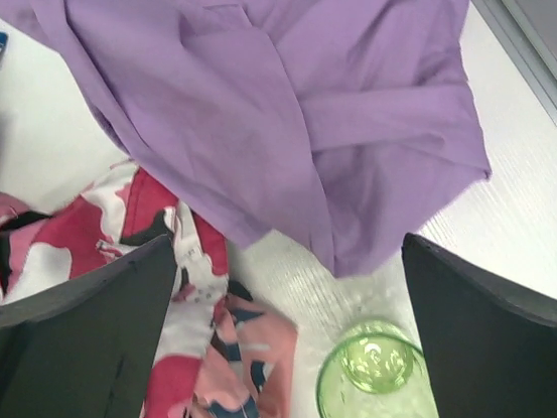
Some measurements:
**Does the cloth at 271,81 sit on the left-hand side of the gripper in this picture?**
yes

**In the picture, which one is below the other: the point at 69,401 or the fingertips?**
In the picture, the point at 69,401 is below the fingertips.

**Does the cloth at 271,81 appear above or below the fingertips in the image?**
In the image, the cloth at 271,81 is above the fingertips.

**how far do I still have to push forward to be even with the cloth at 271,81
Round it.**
Around 0.17 metres forward.

